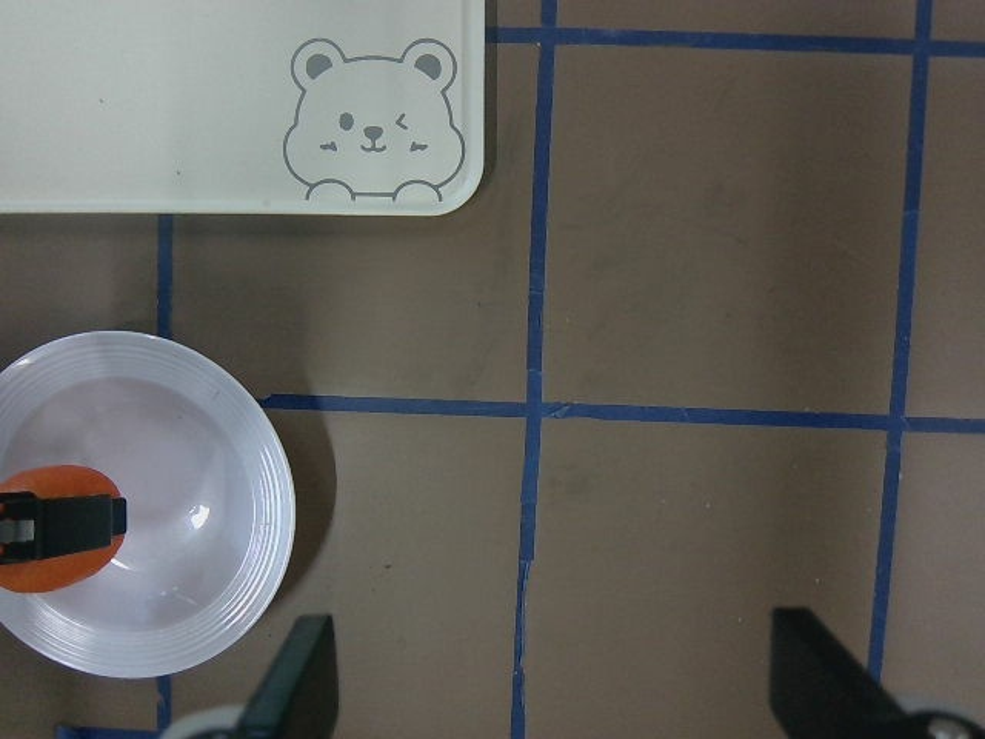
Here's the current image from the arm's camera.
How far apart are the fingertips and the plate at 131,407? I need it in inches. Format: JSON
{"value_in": 15.5}
